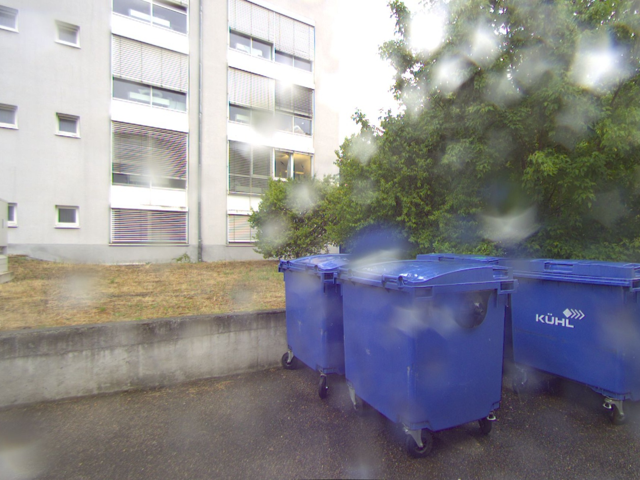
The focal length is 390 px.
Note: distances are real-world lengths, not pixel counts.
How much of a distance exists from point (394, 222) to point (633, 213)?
4.87 metres

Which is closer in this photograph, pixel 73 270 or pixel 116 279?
pixel 116 279

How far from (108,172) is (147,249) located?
2.98m

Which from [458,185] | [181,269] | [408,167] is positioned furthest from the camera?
[181,269]

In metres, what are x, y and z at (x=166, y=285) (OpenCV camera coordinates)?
(-2.84, 0.80, 7.48)

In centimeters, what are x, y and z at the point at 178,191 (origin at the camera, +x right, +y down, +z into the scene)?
(-570, -191, 1634)

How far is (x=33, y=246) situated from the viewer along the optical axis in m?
13.8

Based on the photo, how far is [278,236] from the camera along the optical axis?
44.2ft

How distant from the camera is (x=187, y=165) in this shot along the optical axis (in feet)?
54.0

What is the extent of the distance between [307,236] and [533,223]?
751 cm

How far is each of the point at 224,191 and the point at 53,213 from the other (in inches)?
239

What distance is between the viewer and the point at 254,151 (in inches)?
709

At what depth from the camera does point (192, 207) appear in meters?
16.6

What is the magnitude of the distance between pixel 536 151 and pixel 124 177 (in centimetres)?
1417

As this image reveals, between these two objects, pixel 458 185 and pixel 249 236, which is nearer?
pixel 458 185

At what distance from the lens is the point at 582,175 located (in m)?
6.38

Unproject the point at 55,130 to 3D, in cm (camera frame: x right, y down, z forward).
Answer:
(-908, -362, 1419)

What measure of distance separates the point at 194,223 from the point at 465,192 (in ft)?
38.1

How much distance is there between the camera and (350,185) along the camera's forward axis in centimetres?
1005

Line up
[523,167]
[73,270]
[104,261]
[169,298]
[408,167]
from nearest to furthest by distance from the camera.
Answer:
1. [169,298]
2. [523,167]
3. [408,167]
4. [73,270]
5. [104,261]

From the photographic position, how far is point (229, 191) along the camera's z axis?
17.4 metres

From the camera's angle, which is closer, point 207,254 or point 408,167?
point 408,167

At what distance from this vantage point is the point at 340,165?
9.28m
